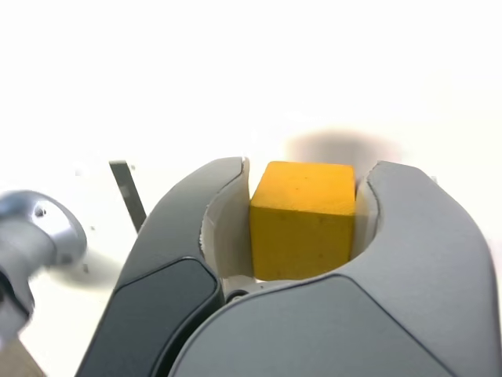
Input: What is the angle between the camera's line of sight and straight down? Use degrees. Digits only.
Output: 30
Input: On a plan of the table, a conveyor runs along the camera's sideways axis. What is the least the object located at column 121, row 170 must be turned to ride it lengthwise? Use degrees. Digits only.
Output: 80
